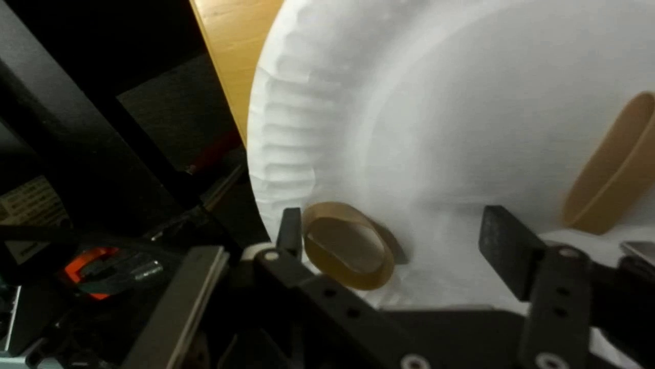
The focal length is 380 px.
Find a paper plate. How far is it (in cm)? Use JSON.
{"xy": [435, 105], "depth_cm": 14.5}
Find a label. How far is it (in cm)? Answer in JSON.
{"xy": [30, 204], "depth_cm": 17.0}
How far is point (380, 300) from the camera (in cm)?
19.5
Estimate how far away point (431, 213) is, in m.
0.170
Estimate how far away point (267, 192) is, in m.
0.169
